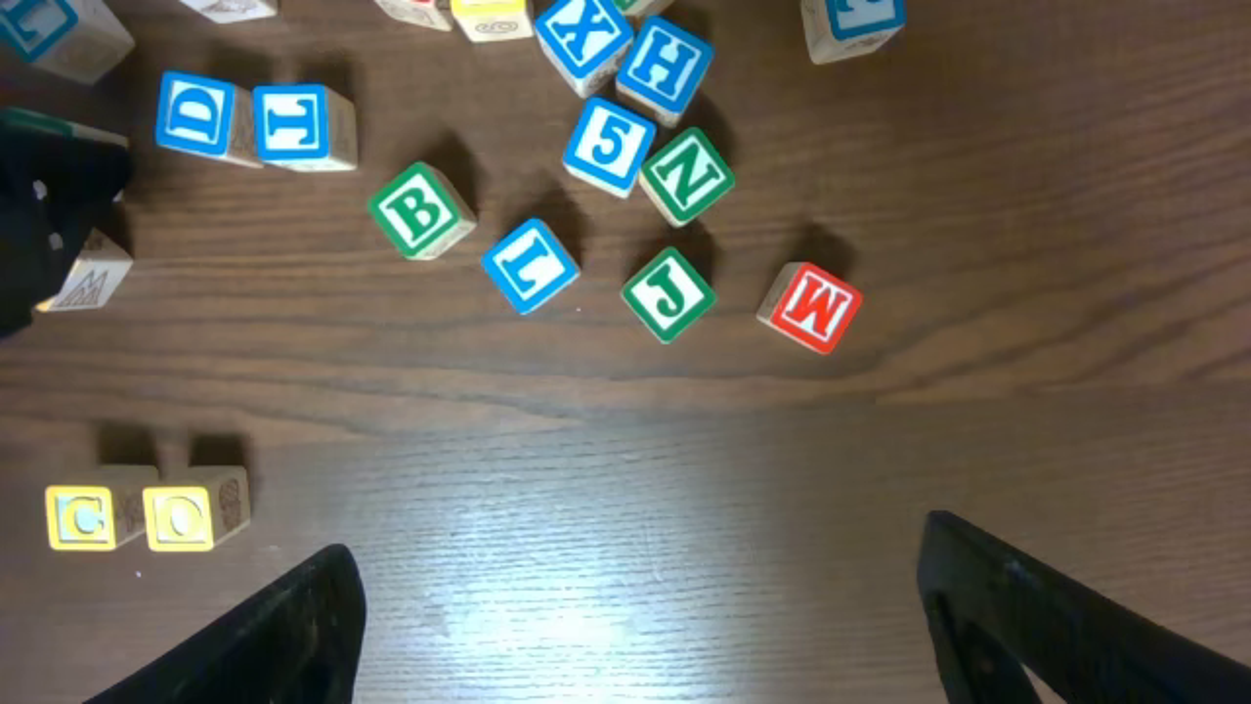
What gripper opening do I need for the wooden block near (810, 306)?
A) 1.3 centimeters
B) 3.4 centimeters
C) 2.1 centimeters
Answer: B) 3.4 centimeters
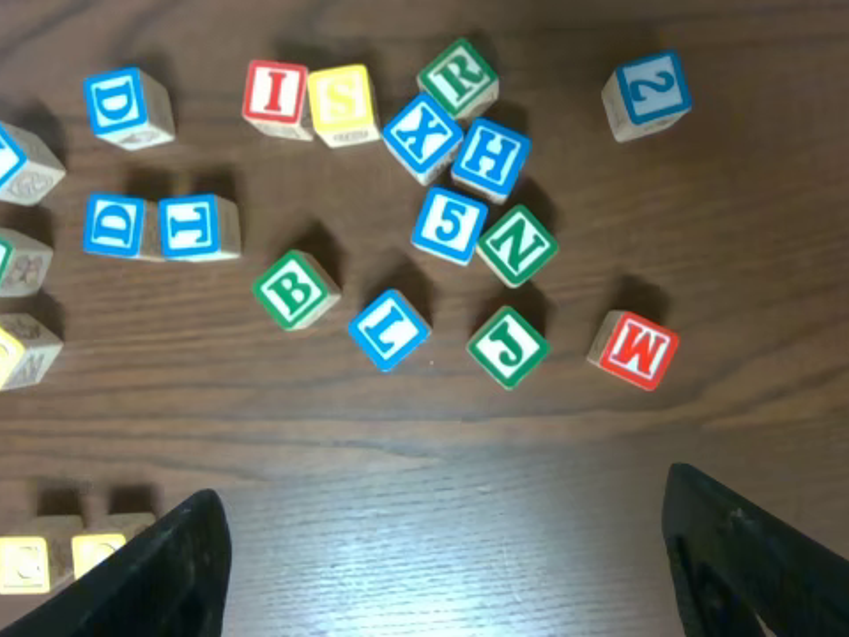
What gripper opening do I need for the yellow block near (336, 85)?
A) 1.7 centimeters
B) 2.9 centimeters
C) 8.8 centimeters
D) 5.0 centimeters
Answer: B) 2.9 centimeters
